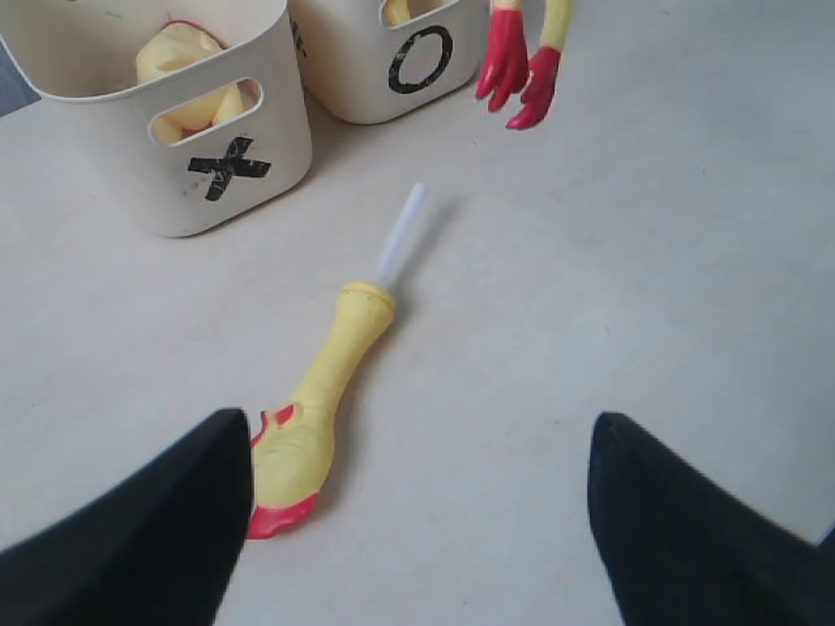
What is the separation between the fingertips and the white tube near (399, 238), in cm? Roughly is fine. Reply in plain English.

It measures 38 cm.

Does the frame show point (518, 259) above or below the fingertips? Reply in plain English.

In the frame, point (518, 259) is above the fingertips.

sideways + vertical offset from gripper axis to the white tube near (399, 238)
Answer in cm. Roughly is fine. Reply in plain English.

The gripper should go 1 cm to the left and 7 cm down.

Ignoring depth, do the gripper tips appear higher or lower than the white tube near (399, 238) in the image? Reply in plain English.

The gripper tips are lower in the image.

